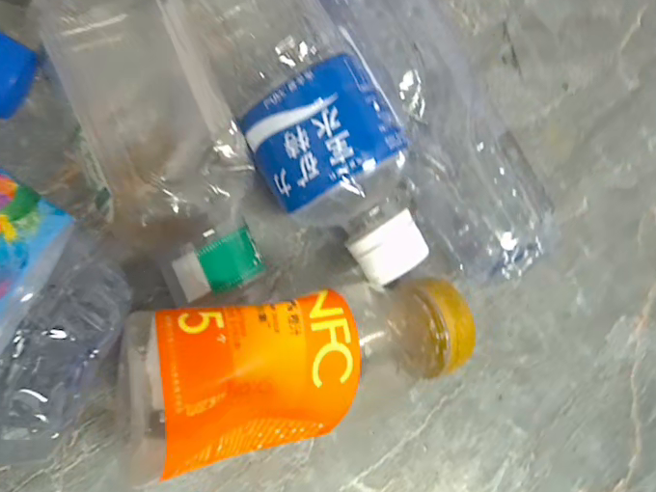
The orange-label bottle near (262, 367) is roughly 5 centimetres across.
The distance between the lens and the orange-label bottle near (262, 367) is 23 centimetres.
